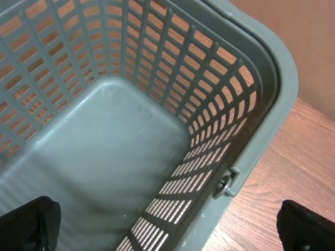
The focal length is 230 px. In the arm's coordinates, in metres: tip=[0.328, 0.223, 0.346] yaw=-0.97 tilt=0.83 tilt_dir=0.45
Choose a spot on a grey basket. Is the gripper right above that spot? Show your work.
Grey basket: pixel (272, 57)
Spot straight below the gripper: (131, 214)
Gap right in the image ≈ 0.119 m
Gap up in the image ≈ 0.147 m
Image right, in the arm's axes = (cos(yaw), sin(yaw)) = (cos(-0.97), sin(-0.97)) = (0.565, -0.825)
Image up, in the arm's axes = (-sin(yaw), cos(yaw)) = (0.825, 0.565)
Move = gap right × image right + gap up × image up = 0.119 × (0.565, -0.825) + 0.147 × (0.825, 0.565) = (0.189, -0.015) m
Goal = tip + move = (0.328, 0.223) + (0.189, -0.015) = (0.517, 0.208) m
Distance to move = √(0.189² + (-0.015)²) = 0.190 m
Lined up (within 0.02 m)? 0.190 ≥ 0.02, so no
